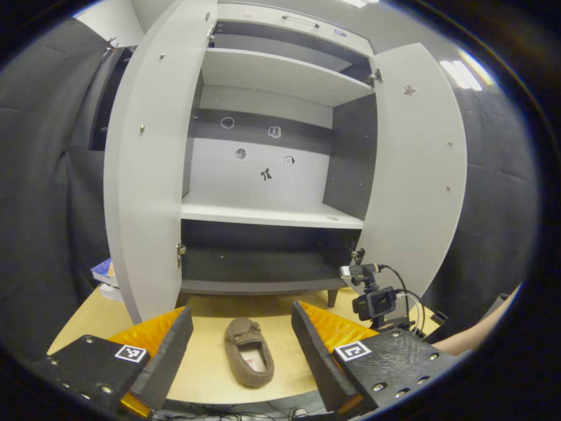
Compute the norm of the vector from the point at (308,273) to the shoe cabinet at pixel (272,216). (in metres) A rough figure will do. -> approx. 0.25 meters
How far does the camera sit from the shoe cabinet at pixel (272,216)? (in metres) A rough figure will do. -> approx. 0.43 meters
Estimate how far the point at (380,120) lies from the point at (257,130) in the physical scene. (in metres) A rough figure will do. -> approx. 0.37 meters
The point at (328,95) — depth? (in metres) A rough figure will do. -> approx. 0.53 meters
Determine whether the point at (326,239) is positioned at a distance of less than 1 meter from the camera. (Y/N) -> Y
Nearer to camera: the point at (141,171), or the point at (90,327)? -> the point at (141,171)
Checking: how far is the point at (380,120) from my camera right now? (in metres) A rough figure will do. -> approx. 0.43 meters
